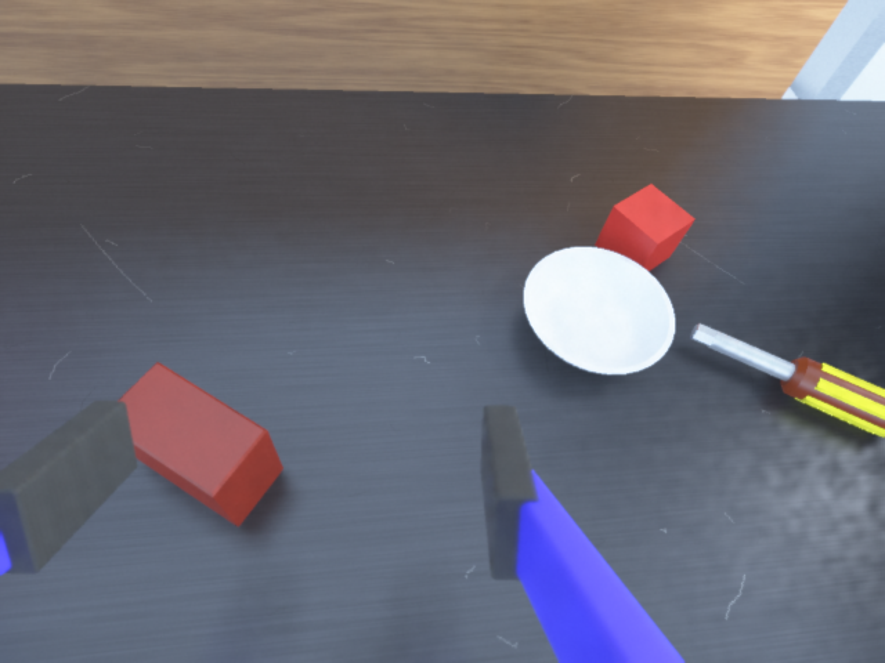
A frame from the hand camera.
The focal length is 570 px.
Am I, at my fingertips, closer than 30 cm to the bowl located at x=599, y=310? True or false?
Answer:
true
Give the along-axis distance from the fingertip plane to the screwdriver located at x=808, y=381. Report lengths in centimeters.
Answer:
13.8
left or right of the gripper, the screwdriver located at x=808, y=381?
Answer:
right
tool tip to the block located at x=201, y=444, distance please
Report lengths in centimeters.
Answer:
9.0
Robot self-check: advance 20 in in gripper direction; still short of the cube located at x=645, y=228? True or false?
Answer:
false
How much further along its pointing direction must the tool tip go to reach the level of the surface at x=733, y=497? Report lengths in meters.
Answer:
0.105
